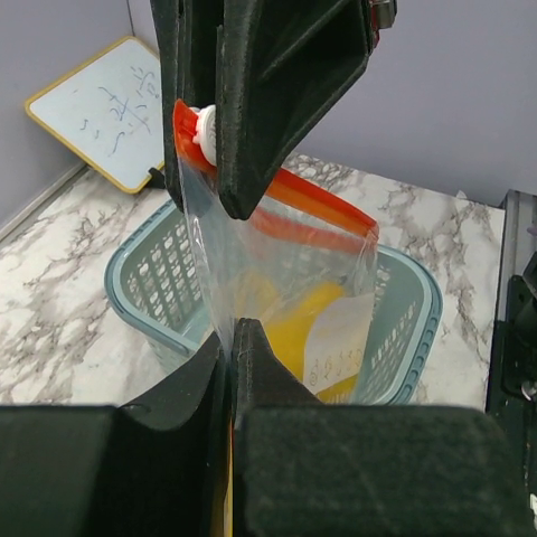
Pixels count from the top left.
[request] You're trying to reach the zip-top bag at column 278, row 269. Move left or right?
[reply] Right
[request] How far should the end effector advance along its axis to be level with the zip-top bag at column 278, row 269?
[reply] 3 cm
